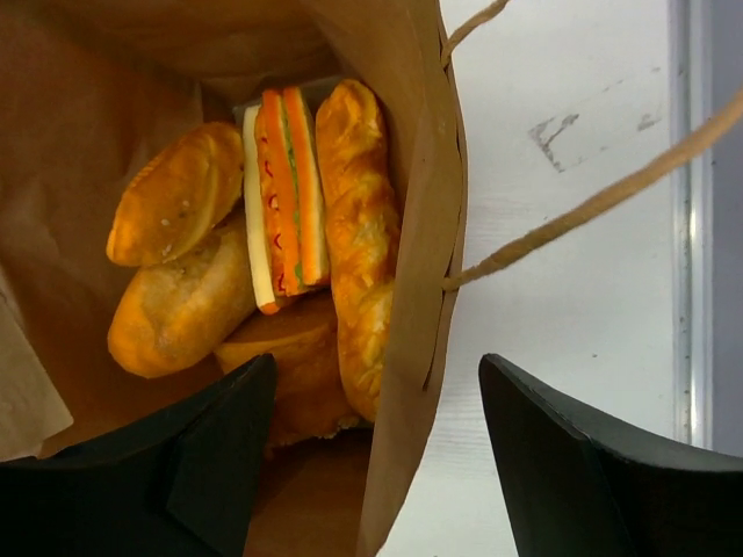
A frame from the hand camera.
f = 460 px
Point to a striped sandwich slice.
(285, 199)
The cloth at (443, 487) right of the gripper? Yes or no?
I can't find the cloth in this picture.
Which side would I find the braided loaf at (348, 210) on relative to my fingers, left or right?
The braided loaf at (348, 210) is positioned to the gripper's left.
